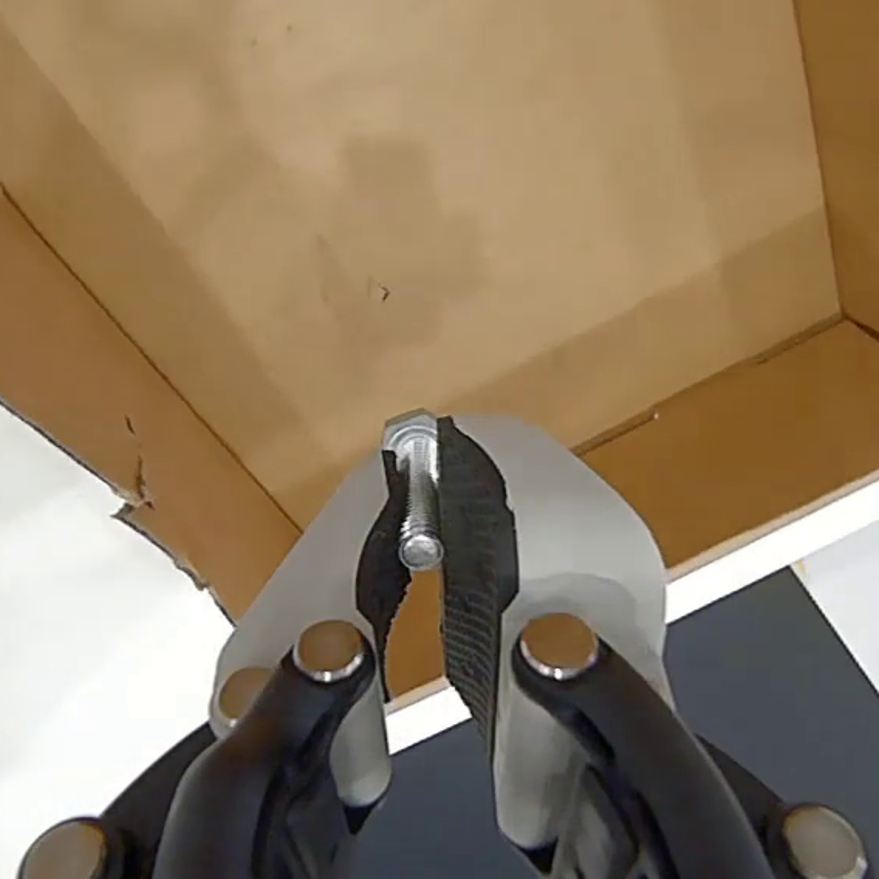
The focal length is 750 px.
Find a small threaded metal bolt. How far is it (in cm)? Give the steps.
Location: (409, 435)
Opposite edges: (409, 414), (416, 570)
Size in the image = sqrt((416 - 409)^2 + (570 - 414)^2) = 156 px
Actual size ≈ 2.7 cm
Distance from the camera = focal length * actual size / size in the image = 750 * 2.7 / 156 = 13.0 cm
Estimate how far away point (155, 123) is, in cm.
18.2
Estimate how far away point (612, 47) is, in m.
0.189
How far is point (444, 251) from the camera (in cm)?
21.4
